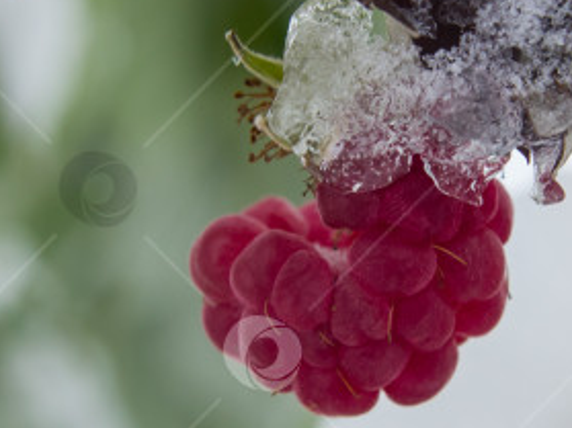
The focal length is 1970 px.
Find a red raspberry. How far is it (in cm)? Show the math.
Location: (353, 289)
Edges: (201, 314), (505, 265)
Apparent span = √((505 − 201)² + (314 − 265)²) = 308 px
True span ≈ 2.0 cm
Depth = focal length × true span / apparent span = 1970 × 2.0 / 308 = 12.8 cm
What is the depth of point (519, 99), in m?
0.104
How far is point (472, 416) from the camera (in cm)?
17.2
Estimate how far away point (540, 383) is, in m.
0.172
